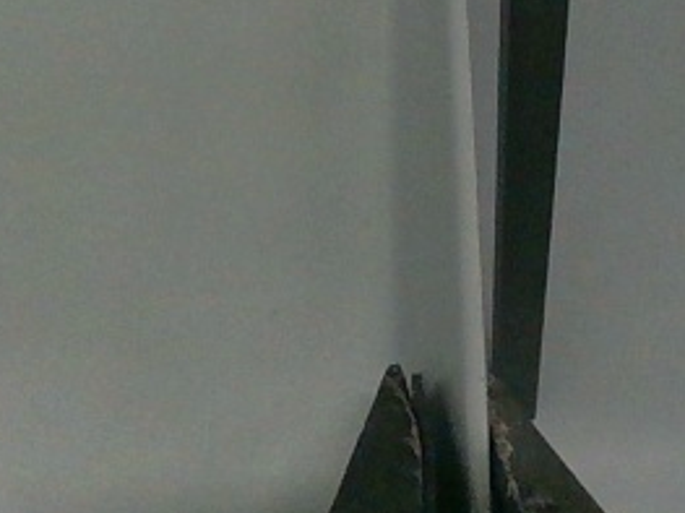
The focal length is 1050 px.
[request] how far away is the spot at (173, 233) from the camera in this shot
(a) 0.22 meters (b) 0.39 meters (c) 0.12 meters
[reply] c
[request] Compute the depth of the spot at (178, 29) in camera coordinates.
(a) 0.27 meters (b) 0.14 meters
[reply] b
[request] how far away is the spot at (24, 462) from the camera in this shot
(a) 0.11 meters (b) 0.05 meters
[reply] a
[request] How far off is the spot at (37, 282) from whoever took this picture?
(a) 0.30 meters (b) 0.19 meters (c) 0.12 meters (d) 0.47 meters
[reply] c
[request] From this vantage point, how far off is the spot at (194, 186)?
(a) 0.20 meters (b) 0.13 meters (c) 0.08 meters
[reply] b
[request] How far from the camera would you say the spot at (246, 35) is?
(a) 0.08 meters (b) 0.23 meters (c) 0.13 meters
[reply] c
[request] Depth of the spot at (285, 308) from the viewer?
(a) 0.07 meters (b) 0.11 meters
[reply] b
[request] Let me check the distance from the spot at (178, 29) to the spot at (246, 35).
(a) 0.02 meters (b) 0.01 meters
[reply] b
